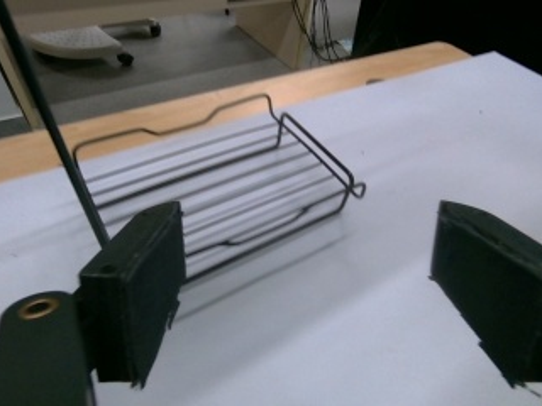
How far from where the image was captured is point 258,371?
0.774ft

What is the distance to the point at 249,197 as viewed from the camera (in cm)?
34.3

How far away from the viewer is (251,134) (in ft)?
1.339

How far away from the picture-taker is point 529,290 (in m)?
0.068

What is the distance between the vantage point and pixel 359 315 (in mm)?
271

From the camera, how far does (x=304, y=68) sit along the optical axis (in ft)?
5.833

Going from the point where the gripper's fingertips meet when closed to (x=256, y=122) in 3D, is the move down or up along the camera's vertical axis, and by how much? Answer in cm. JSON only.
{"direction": "up", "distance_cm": 10.0}

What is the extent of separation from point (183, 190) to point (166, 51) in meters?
1.679

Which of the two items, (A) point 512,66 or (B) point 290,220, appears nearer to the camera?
(B) point 290,220

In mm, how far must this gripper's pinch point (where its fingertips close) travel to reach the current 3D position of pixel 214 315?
172

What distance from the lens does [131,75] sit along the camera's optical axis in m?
1.601

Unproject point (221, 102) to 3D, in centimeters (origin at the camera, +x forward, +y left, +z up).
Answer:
(47.5, 6.5, 13.1)

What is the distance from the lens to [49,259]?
0.904ft

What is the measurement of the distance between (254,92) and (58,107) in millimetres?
1219

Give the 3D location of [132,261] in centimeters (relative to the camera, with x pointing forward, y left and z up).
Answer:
(6.7, 2.5, -1.1)

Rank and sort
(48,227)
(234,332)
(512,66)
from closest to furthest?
(234,332), (48,227), (512,66)

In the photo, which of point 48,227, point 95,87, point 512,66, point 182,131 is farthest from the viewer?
point 95,87

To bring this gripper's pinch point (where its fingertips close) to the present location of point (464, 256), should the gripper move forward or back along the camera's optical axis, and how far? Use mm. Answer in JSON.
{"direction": "back", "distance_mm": 28}

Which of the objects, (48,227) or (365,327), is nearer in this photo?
(365,327)

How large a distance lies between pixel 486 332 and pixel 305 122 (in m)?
0.379

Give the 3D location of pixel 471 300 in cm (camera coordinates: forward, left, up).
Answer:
(8.3, -4.5, -2.2)

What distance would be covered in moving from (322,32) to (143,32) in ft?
3.044

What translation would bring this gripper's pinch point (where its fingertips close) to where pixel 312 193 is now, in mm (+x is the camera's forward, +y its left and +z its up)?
(242, -30, 15)

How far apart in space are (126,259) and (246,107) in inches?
16.64

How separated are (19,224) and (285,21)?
166.8cm

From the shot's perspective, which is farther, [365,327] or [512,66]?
[512,66]

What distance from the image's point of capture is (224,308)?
264mm
